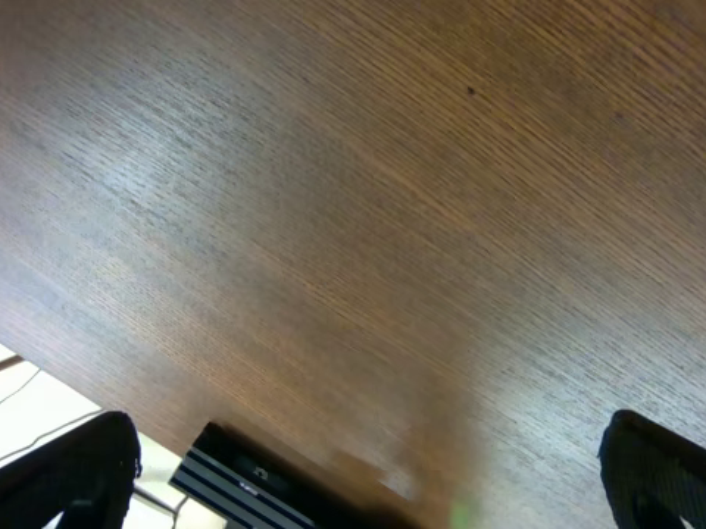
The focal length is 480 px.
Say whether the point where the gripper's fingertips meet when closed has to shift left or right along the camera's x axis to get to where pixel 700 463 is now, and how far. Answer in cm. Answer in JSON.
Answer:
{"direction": "right", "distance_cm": 4.8}

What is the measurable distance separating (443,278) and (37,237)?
23.5 cm

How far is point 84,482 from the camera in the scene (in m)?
0.08

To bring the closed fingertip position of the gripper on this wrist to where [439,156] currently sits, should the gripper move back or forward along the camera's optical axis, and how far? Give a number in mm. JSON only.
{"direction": "forward", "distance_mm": 92}

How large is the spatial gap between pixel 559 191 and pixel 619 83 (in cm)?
4.2

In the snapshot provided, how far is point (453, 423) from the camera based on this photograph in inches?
10.02

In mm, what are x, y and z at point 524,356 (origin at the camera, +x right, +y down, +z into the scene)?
(81, 43, 220)

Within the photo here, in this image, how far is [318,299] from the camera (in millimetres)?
241

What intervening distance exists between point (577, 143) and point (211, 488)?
0.29 meters

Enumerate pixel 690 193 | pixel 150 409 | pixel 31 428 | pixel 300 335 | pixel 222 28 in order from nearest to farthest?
1. pixel 690 193
2. pixel 222 28
3. pixel 300 335
4. pixel 150 409
5. pixel 31 428

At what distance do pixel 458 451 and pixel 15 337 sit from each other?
0.31 meters

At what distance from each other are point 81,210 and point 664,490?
0.916 ft

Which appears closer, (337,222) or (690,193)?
(690,193)

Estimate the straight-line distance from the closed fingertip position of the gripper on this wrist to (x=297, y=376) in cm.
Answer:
18.5

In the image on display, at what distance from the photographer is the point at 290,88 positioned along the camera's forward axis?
193 millimetres

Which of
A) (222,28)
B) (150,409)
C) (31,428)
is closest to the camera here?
(222,28)

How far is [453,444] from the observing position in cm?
26.3

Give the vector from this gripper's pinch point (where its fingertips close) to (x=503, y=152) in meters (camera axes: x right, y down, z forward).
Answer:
(0.054, -0.077, 0.084)

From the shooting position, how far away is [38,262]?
29.3 cm

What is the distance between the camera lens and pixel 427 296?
0.723ft

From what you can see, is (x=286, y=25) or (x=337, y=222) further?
(x=337, y=222)

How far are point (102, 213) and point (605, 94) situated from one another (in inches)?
9.55

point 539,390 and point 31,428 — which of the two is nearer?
point 539,390

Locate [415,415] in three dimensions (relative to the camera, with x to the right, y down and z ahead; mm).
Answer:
(35, 83, 260)

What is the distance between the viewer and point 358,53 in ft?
0.58

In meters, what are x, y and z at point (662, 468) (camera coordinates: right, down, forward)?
(0.050, 0.033, 0.074)

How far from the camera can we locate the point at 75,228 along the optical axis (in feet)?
0.88
